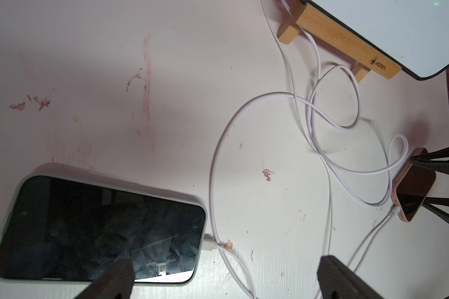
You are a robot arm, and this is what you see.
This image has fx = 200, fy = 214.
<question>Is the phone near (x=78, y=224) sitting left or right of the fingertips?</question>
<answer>left</answer>
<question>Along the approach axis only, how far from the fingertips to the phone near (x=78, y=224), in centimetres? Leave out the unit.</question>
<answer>5.3</answer>
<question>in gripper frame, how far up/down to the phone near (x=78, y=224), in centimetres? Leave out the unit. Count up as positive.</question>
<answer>-2.8</answer>
